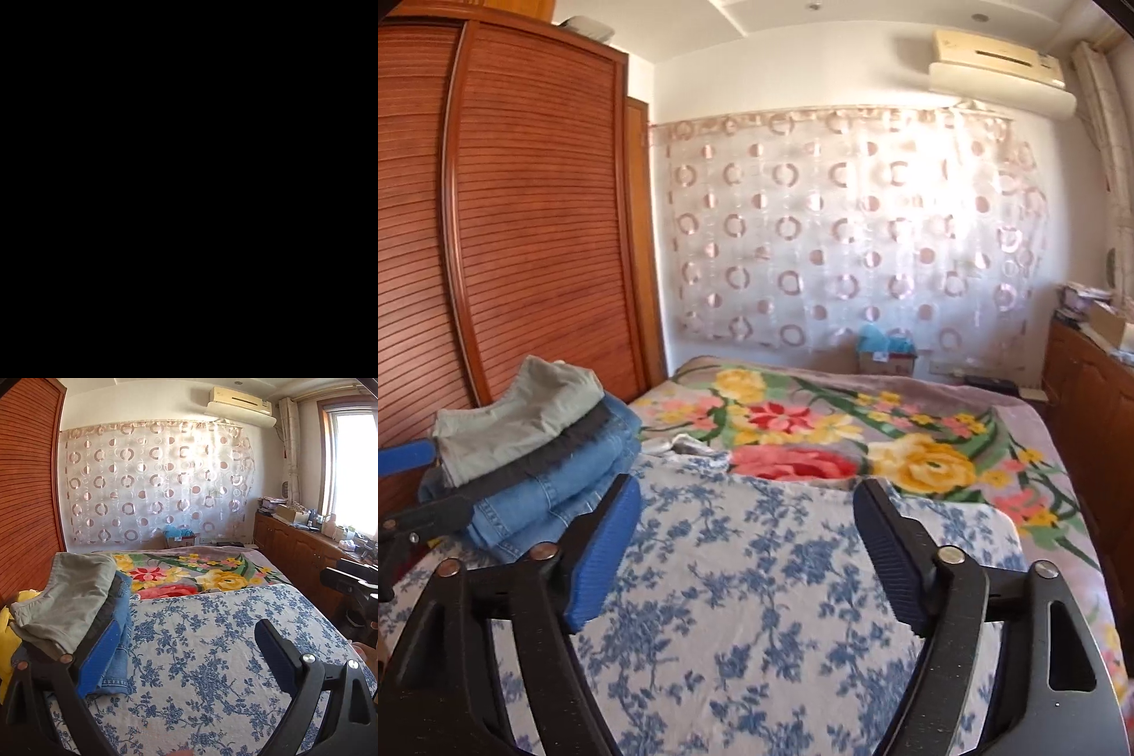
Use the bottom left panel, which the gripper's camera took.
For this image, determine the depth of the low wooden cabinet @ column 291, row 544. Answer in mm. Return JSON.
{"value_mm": 1588}
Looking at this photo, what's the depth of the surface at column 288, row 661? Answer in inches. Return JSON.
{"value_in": 2.6}
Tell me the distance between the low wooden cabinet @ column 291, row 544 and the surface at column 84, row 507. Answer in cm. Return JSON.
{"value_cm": 229.9}
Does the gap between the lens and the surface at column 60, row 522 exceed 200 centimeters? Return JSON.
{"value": false}
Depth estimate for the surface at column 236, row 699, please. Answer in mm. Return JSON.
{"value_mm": 219}
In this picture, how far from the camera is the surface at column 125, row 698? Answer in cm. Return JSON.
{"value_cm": 21.4}
